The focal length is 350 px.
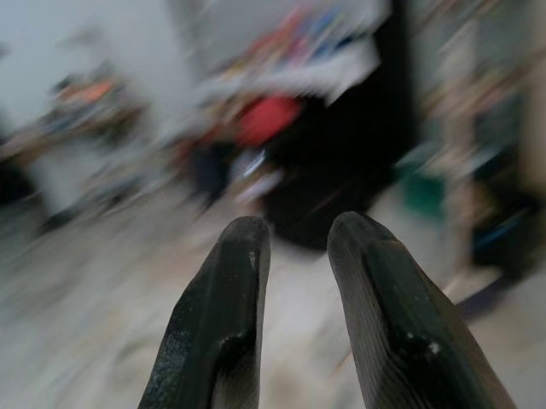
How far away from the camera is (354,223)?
0.089m

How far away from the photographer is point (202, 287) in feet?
0.213

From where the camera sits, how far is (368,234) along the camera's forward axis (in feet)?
0.263

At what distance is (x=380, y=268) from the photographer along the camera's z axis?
0.067 meters

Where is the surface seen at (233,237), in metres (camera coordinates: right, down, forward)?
(-0.010, 0.007, 0.077)

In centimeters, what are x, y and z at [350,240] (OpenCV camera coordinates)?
(1.7, 0.9, 8.3)

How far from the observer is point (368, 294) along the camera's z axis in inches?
2.61

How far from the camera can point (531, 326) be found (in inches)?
32.61

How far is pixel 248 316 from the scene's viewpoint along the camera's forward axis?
0.192 ft

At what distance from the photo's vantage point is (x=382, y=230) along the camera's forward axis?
0.084 metres

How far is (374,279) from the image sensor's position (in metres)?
0.066
